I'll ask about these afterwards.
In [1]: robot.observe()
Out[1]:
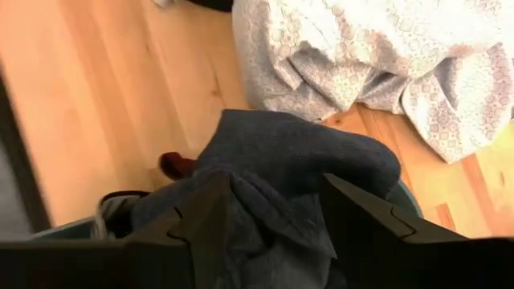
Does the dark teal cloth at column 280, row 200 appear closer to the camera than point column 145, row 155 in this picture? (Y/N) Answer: Y.
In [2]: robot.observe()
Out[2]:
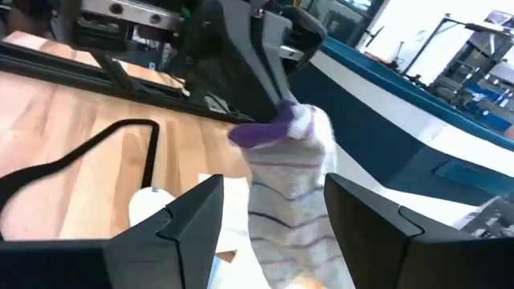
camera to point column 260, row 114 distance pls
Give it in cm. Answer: The estimated depth of point column 260, row 114 from the camera is 14.5 centimetres.
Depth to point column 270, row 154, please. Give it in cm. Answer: The estimated depth of point column 270, row 154 from the camera is 13.9 centimetres.
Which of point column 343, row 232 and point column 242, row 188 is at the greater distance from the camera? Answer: Of the two, point column 343, row 232 and point column 242, row 188, the farther is point column 242, row 188.
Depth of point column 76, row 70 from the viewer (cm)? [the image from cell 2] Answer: The depth of point column 76, row 70 is 48.3 centimetres.
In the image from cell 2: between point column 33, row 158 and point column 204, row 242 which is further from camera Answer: Of the two, point column 33, row 158 and point column 204, row 242, the farther is point column 33, row 158.
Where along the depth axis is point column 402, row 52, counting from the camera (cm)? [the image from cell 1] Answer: Point column 402, row 52 has a depth from the camera of 17.7 centimetres.
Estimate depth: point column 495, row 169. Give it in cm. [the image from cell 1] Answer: From where the picture was taken, point column 495, row 169 is about 25.6 centimetres away.
